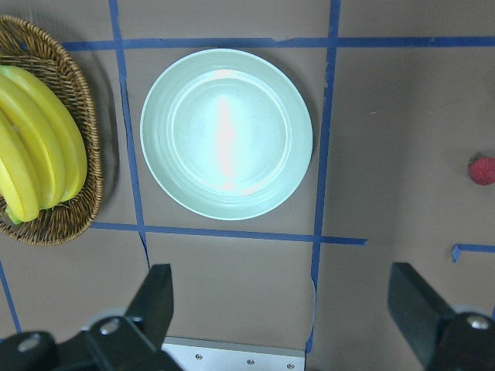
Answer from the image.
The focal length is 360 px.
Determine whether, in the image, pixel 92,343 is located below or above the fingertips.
Pixel 92,343 appears below the fingertips in the image.

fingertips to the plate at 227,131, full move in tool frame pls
It's 48 mm to the left, 45 mm up and 276 mm forward.

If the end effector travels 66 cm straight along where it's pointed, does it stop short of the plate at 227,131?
no

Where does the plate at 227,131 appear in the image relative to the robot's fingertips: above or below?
In the image, the plate at 227,131 is above the robot's fingertips.

